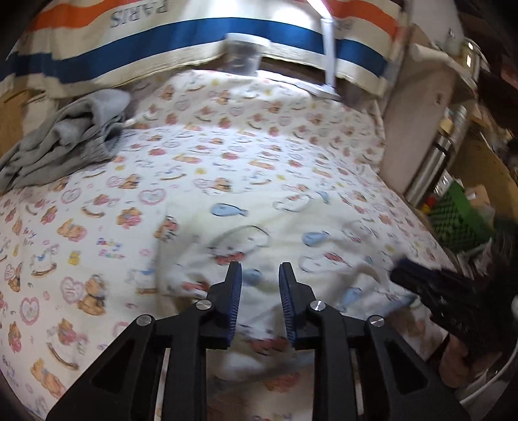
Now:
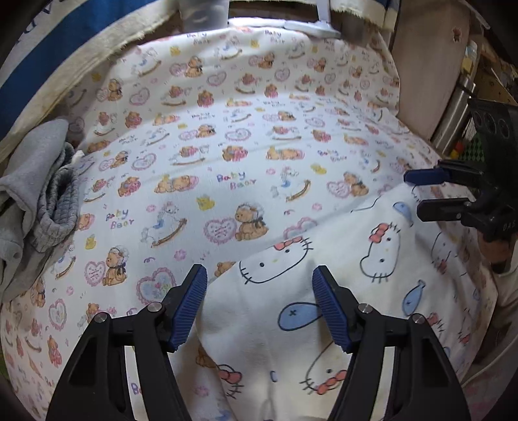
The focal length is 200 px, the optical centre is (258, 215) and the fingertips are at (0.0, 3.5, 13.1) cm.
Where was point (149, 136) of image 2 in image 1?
[179, 133]
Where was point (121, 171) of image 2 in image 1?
[154, 144]
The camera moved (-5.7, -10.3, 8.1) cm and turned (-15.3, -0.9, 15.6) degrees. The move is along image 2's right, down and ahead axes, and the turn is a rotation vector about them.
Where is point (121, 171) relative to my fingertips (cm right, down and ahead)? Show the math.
Same point in image 1: (154, 144)
Lens distortion: significant, but it mostly cancels in the depth
Without the rotation = (154, 144) rotated by (15.3, 0.9, -15.6) degrees = (121, 114)
Shift in y = 114 - 171 = -57 px
Pixels from centre = 114 - 215 = -101 px
Depth = (focal length * move down - pixels from centre * move ahead) / shift = (200 * (-10.3) - (-101) * 8.1) / (-57) = (-2060 - (-818.1)) / (-57) = -1241.9 / (-57) = 21.8 cm
Right of the camera: about -18.5 cm
Down from the camera: about -6.0 cm
From the fingertips = (right, down, depth) - fingertips = (-18.5, -6.0, 21.8) - (0.0, 3.5, 13.1) = (-18.5, -9.5, 8.7) cm
Is that point where the fingertips would close? no
